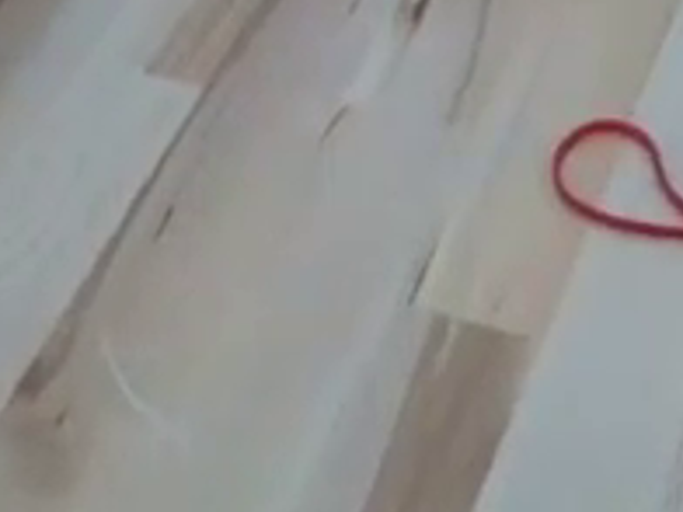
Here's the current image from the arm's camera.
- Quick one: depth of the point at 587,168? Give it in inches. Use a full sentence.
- From the lens, the point at 587,168 is about 12.9 inches away.
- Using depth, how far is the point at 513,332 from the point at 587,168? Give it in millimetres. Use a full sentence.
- Measured in 3D, the distance from the point at 513,332 to the point at 587,168 is 58 millimetres.
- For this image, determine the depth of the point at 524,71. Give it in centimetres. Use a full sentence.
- The point at 524,71 sits 35.4 centimetres from the camera.
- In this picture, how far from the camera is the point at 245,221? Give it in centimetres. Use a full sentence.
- From the viewpoint of this photo, the point at 245,221 is 34.5 centimetres away.
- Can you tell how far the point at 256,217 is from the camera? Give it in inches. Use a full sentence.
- The point at 256,217 is at a depth of 13.6 inches.
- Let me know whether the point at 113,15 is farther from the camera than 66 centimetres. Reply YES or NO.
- NO.
